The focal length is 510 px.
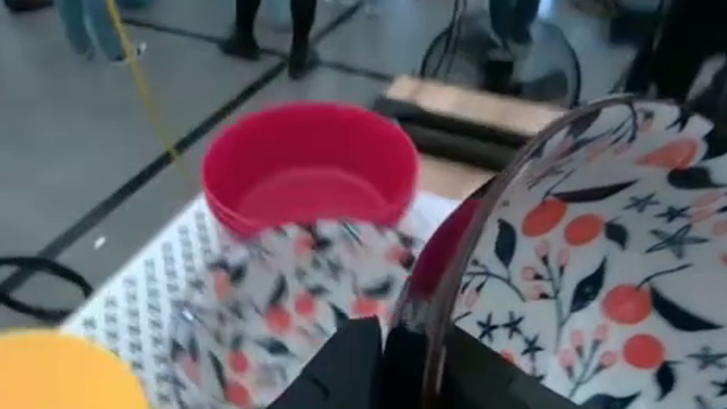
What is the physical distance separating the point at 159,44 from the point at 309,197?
2.770 meters

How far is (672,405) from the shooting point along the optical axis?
131mm

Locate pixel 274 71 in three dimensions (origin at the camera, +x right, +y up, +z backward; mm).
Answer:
(-441, 652, -2536)

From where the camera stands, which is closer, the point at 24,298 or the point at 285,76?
the point at 24,298

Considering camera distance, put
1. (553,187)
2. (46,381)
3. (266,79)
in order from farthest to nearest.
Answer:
(266,79)
(46,381)
(553,187)

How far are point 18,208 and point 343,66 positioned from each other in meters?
1.566

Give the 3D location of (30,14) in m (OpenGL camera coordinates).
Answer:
(-2.003, 1.140, -3.022)

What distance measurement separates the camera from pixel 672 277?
0.457 ft

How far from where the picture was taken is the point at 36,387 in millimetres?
195

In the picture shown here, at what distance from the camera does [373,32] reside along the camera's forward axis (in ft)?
9.508

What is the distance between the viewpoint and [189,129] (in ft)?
7.000

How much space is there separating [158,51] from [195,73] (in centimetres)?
34.5

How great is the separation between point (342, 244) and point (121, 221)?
5.539 ft

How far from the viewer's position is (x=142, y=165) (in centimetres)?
194.3

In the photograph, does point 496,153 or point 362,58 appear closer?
point 496,153

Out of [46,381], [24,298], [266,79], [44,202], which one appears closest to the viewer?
[46,381]

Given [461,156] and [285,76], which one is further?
[285,76]

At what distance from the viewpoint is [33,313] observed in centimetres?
136.6

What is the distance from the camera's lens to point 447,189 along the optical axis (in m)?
0.577

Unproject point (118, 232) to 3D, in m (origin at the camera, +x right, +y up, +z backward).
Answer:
(-0.823, -0.092, -1.670)

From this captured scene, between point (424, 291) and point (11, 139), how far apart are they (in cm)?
247.5

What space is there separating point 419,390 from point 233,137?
9.76 inches

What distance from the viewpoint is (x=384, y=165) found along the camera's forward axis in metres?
0.312
